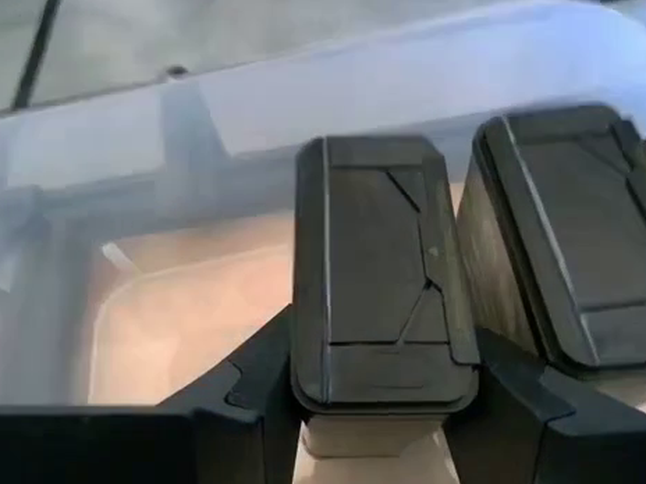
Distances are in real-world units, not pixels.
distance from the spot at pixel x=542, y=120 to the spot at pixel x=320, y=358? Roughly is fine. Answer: 7 centimeters.
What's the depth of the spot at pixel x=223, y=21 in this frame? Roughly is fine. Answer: 175 centimeters.
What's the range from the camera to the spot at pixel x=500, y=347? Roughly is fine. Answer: 8 centimeters.
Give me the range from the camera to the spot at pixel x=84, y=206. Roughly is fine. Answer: 17 centimeters.
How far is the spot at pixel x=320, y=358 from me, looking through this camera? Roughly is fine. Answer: 7 centimeters.
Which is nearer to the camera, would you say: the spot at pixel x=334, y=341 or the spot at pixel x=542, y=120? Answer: The spot at pixel x=334, y=341.
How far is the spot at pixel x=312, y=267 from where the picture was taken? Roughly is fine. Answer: 8 centimeters.
